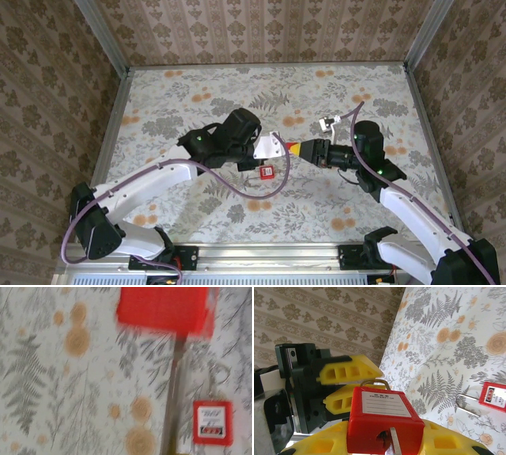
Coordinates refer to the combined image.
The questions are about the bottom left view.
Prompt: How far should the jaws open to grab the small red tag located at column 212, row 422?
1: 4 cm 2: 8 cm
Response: 1: 4 cm

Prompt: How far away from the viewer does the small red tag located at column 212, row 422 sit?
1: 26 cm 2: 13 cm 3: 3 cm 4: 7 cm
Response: 1: 26 cm

